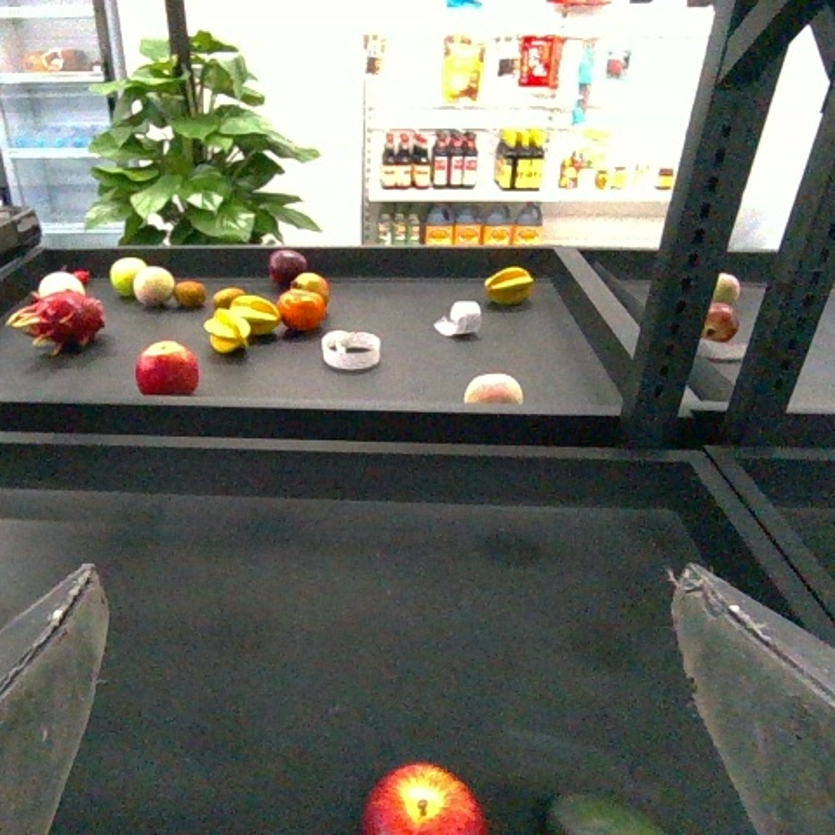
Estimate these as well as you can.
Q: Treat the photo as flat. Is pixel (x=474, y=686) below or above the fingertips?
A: Below
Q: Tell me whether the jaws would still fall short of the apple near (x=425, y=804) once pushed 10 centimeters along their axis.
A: Yes
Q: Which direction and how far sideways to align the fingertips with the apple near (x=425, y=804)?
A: Right 6.0 centimeters
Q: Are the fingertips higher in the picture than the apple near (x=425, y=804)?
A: Yes
